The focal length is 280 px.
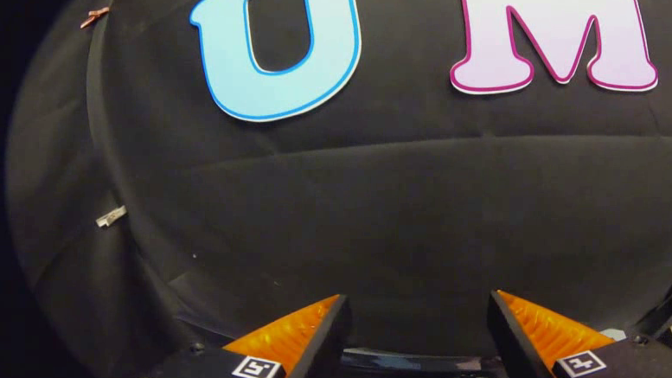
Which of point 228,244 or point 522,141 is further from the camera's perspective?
point 228,244

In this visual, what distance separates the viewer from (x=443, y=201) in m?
0.405

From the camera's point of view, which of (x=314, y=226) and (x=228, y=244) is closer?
(x=314, y=226)

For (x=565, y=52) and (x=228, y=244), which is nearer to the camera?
(x=565, y=52)

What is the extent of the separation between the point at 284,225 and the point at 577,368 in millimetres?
504

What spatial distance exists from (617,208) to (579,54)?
0.314 m

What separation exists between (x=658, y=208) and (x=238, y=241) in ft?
2.859

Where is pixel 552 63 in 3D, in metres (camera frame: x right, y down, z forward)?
(0.278, -0.205, 0.267)

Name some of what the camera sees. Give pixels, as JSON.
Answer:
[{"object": "lid", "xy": [412, 374]}]

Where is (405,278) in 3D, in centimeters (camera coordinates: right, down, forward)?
(12.0, 19.1, 49.3)

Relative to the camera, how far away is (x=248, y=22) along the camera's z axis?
1.224ft

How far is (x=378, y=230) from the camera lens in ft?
1.520

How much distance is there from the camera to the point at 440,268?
1.510ft

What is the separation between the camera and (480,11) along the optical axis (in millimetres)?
272

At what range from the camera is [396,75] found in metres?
0.352

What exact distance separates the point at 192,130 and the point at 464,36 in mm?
498

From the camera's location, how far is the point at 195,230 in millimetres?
634

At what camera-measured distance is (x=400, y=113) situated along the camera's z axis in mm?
372
